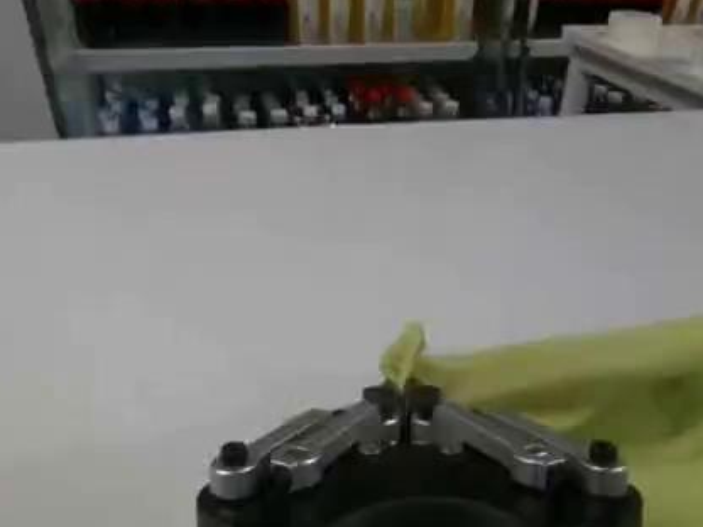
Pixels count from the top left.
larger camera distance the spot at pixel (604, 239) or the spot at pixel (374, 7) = The spot at pixel (374, 7)
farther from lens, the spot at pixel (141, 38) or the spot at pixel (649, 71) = The spot at pixel (141, 38)
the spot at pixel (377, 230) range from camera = 41 centimeters
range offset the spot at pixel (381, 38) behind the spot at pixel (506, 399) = 98 centimeters
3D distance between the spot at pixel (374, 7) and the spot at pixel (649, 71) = 58 centimeters
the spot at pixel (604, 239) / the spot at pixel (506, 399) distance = 21 centimeters
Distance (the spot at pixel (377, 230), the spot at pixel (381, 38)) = 96 centimeters
